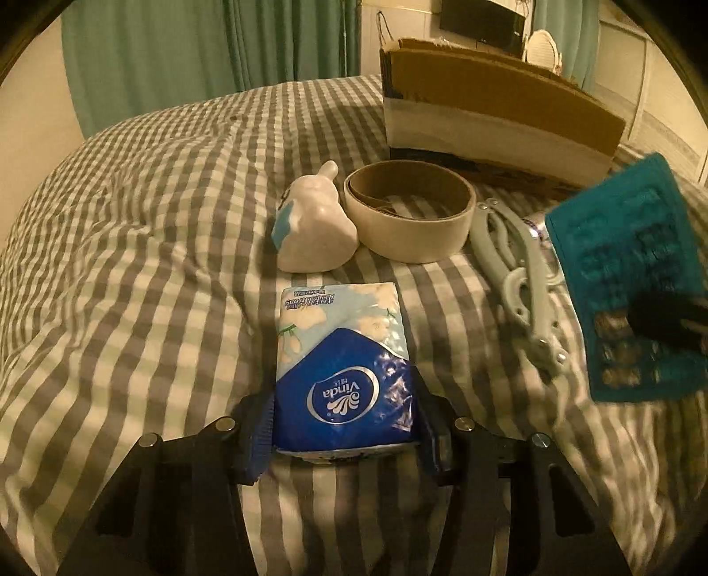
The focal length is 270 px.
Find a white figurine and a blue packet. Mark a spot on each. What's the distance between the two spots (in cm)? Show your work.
White figurine: at (313, 235), depth ~ 13.8 cm
Blue packet: at (343, 387), depth ~ 9.4 cm
Gap in the image plane ~ 6.7 cm
Depth gap = 13.8 - 9.4 = 4.4 cm
Straight-line distance = sqrt(gap in the image plane**2 + depth gap**2) = sqrt(6.7**2 + 4.4**2) = 8.0 cm
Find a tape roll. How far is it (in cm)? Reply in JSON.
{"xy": [402, 239], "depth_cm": 14.4}
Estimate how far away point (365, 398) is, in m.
0.091
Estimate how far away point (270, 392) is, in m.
0.096
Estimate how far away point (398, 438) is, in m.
0.084
